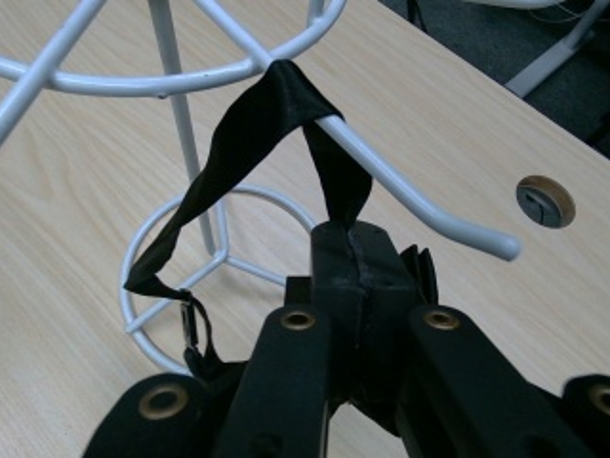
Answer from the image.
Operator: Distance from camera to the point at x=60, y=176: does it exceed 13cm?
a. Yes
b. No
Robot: a. Yes
